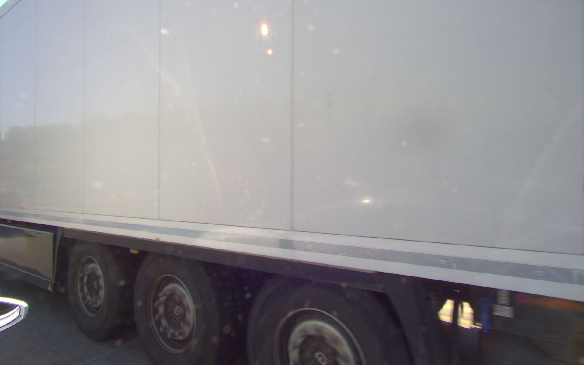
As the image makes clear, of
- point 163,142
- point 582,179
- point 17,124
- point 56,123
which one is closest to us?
point 582,179

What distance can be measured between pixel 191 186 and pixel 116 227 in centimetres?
90

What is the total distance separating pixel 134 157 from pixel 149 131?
27cm

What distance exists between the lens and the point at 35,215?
3.56 metres

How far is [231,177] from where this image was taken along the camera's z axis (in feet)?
6.19

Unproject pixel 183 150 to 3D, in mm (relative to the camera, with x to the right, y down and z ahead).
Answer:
(-774, -261, 2129)

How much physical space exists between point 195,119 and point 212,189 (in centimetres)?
49

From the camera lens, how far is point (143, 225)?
2413mm

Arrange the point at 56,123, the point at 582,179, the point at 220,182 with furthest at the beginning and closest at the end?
the point at 56,123, the point at 220,182, the point at 582,179

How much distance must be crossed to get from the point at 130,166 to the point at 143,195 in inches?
11.4

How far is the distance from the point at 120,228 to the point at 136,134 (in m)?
0.74

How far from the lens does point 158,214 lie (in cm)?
226

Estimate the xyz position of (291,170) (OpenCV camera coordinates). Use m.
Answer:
(0.00, -0.09, 1.50)

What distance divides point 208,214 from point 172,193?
0.40m

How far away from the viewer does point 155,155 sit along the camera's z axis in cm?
231

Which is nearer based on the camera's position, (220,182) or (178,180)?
(220,182)

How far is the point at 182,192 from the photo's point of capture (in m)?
2.16

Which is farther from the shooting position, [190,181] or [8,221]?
[8,221]

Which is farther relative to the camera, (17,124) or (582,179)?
(17,124)

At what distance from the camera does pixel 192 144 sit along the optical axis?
2.11 meters

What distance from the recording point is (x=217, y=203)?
1964mm

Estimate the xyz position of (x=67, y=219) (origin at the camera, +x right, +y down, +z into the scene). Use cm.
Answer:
(-234, 31, 311)

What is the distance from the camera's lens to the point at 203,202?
2.04 metres
